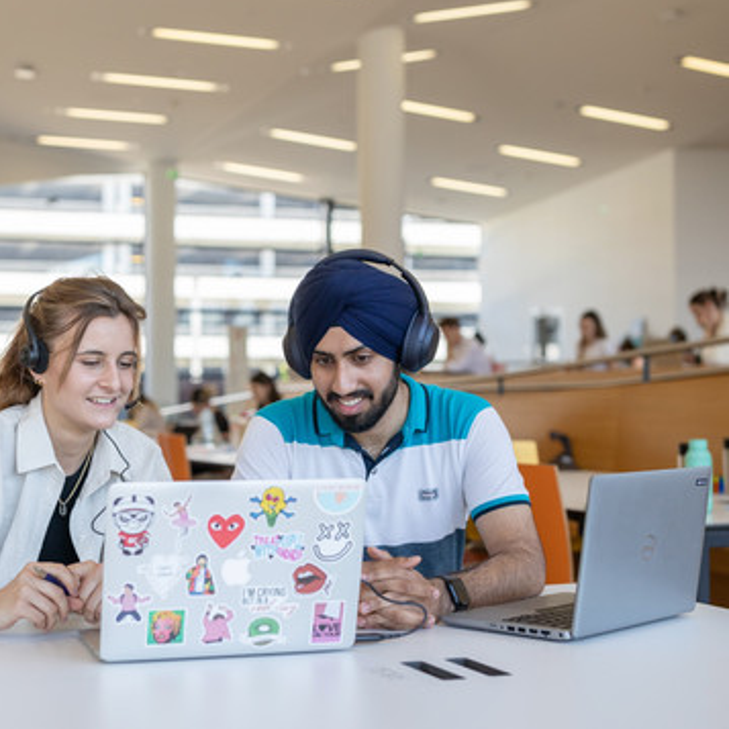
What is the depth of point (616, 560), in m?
1.583
